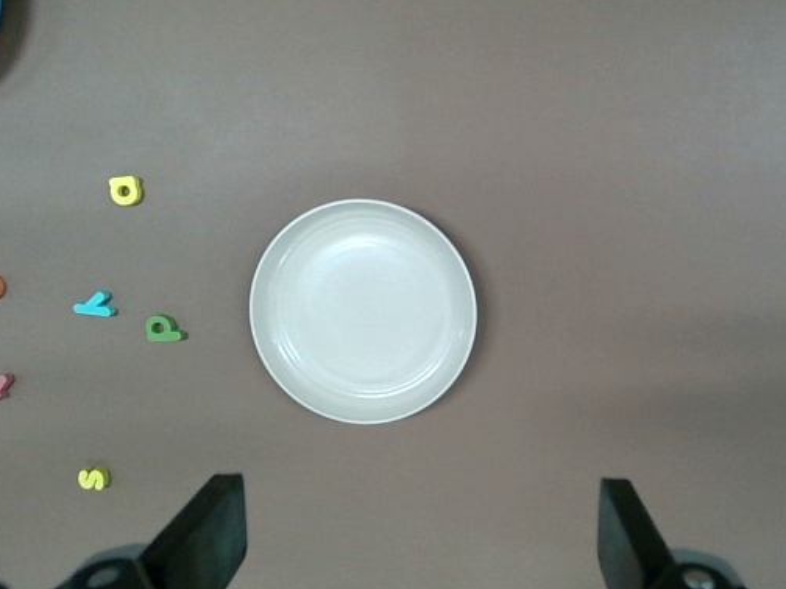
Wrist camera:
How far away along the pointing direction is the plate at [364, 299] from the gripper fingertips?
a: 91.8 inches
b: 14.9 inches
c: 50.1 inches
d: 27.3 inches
b
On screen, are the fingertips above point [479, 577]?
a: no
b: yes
b
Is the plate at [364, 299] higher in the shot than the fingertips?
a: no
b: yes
b
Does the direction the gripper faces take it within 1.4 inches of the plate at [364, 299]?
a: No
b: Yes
a
